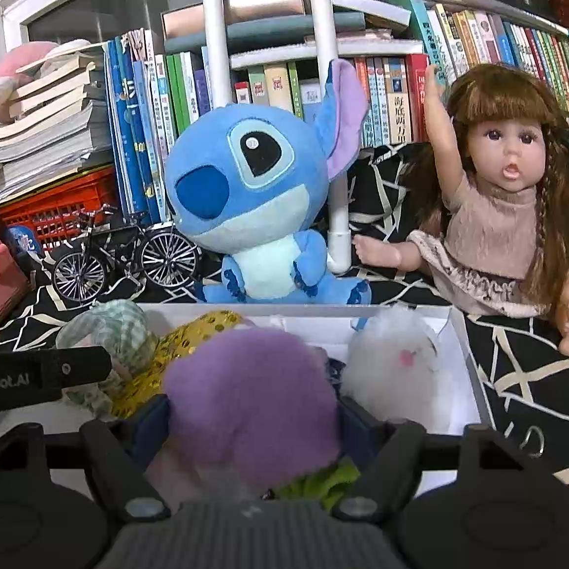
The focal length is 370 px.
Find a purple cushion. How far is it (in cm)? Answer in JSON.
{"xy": [252, 398], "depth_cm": 14.2}
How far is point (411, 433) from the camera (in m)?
0.094
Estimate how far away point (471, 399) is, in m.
0.181
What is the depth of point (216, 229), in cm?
27.7
